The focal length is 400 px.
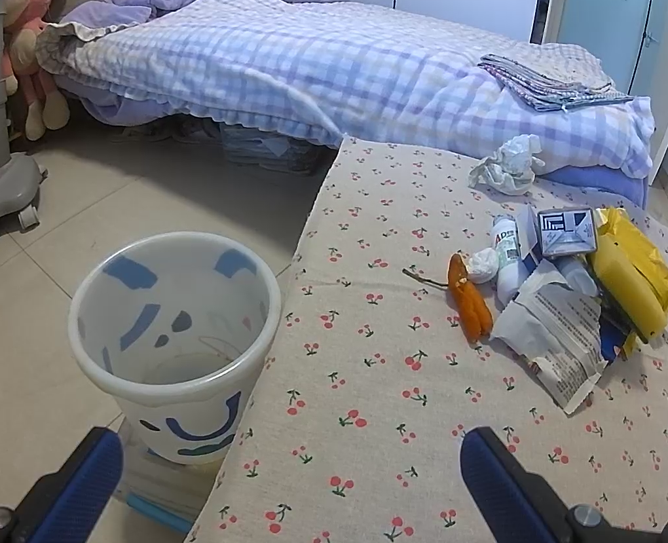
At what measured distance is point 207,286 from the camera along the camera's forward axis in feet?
1.358

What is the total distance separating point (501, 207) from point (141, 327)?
441 millimetres

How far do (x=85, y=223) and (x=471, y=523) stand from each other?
3.352 ft

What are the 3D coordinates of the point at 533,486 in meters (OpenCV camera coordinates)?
(0.047, 0.047, 0.074)

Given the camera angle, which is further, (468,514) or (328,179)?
(328,179)

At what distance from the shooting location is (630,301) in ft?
0.857

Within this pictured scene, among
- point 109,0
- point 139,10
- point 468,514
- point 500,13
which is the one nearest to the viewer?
point 468,514

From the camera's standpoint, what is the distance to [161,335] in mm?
438

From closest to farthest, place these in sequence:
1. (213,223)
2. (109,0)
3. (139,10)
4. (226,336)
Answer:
(226,336), (213,223), (139,10), (109,0)

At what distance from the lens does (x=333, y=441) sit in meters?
0.230

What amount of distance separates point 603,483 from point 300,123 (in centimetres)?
72.0

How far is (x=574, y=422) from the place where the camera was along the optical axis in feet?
0.810

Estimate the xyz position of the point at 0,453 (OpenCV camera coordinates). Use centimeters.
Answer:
(-52.8, 27.7, 42.7)

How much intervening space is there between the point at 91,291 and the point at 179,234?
10.3 cm

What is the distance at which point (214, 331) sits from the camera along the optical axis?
17.88 inches

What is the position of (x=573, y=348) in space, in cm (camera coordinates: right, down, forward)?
(18.3, 5.2, 26.2)

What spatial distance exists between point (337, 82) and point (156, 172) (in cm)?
66.1

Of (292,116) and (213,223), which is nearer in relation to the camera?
(292,116)

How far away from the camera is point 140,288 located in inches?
15.07

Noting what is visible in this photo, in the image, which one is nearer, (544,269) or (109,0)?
(544,269)

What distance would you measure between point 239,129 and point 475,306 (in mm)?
926

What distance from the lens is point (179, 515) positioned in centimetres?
33.3

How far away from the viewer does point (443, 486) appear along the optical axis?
207 millimetres
